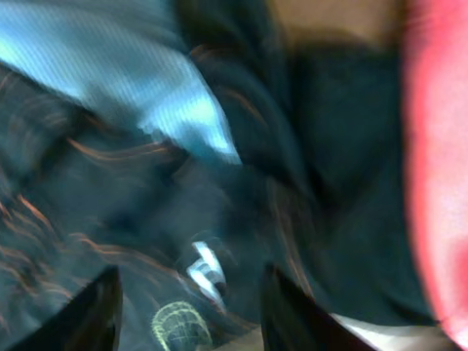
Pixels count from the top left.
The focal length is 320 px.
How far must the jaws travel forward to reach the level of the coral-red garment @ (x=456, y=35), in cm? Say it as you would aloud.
Seven centimetres
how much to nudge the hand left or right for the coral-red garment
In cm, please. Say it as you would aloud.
Right eleven centimetres
